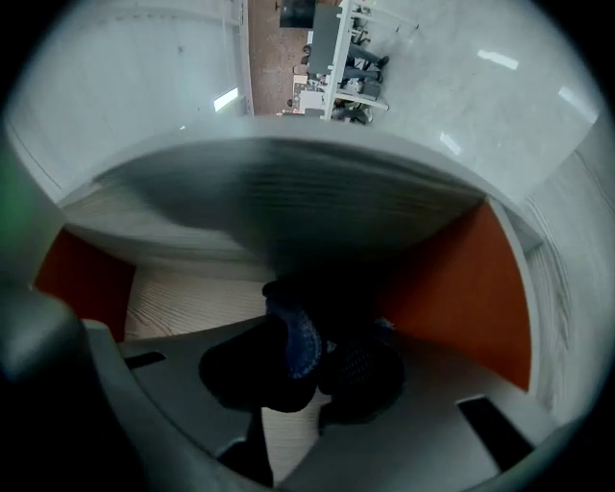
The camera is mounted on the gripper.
farthest of the spot at pixel (201, 346) and the cloth at pixel (295, 338):
the cloth at pixel (295, 338)
the spot at pixel (207, 339) z distance from camera:
5 cm
farther one between the spot at pixel (220, 338) and the spot at pixel (326, 343):
the spot at pixel (326, 343)
range the spot at pixel (242, 332) to the cloth at pixel (295, 338):
4 cm
the spot at pixel (242, 332) depth:
6 cm
measured distance the spot at pixel (220, 338) to the spot at pixel (326, 343):
6 cm
